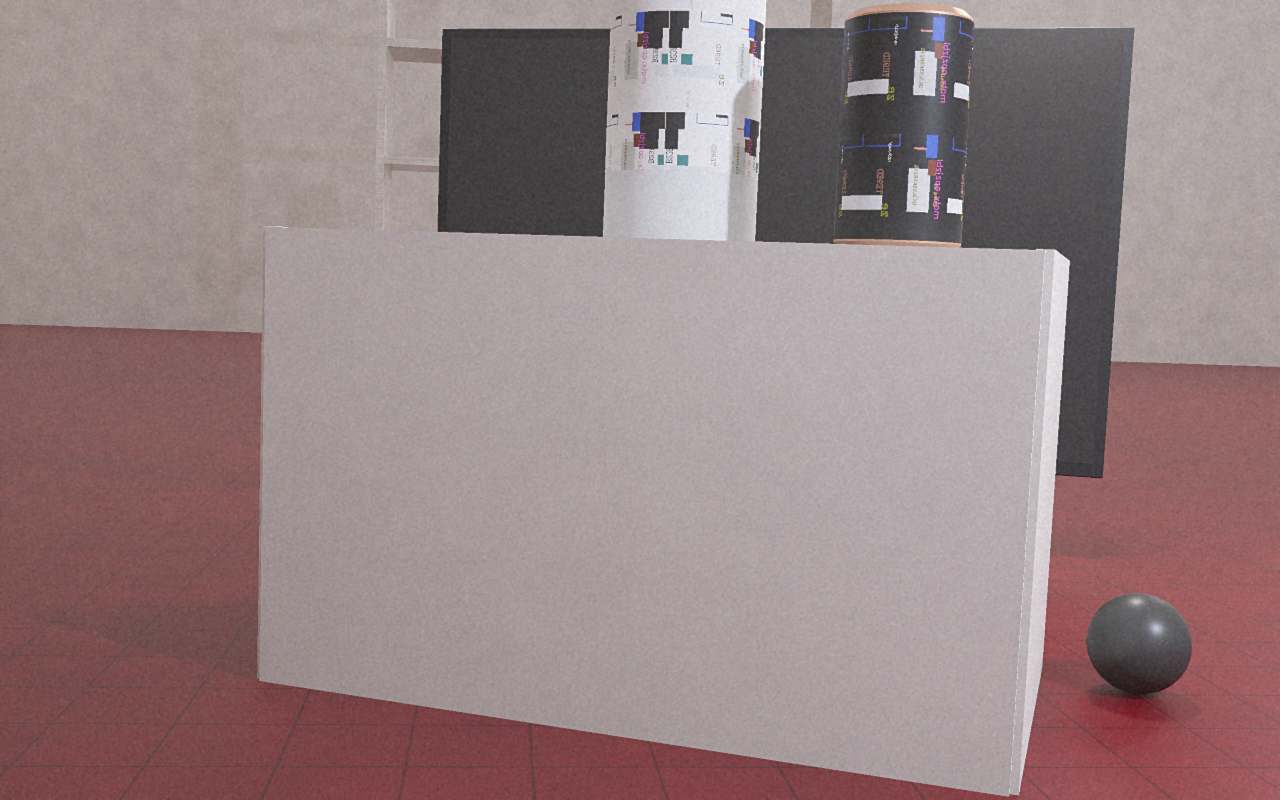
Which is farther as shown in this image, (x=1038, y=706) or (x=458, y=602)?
(x=1038, y=706)

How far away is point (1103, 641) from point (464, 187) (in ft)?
2.396

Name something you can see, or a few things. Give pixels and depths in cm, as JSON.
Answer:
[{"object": "can", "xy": [903, 125], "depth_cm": 68.1}]

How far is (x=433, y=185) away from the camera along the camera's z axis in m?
4.256

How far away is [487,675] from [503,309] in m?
0.185

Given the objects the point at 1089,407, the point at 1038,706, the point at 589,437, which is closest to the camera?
the point at 589,437

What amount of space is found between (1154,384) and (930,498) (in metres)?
3.066

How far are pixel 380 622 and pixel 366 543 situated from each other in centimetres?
4.2

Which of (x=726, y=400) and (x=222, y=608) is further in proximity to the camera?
(x=222, y=608)

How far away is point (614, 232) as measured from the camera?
2.522 ft

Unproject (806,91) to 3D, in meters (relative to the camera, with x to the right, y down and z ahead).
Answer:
(0.144, -0.267, 1.183)

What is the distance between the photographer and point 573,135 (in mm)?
1234

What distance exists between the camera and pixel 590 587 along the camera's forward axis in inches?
26.43

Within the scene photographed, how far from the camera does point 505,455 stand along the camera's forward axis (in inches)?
26.81

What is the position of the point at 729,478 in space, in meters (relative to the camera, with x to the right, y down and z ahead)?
(0.042, 0.037, 0.644)

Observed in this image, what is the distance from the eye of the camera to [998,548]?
1.989 feet

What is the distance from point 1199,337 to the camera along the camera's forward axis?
4557mm

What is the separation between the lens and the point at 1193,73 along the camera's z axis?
4.469 m
